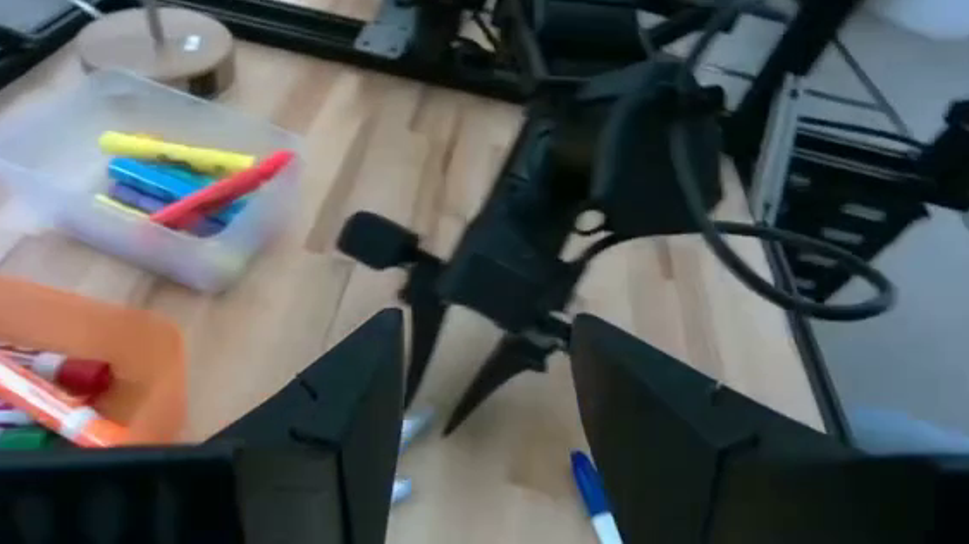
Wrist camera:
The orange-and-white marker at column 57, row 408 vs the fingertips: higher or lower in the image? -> lower
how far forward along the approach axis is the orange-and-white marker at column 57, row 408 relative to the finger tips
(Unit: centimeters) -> 14cm
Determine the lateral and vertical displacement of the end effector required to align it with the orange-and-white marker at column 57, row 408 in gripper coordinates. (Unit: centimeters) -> 21cm left, 12cm down
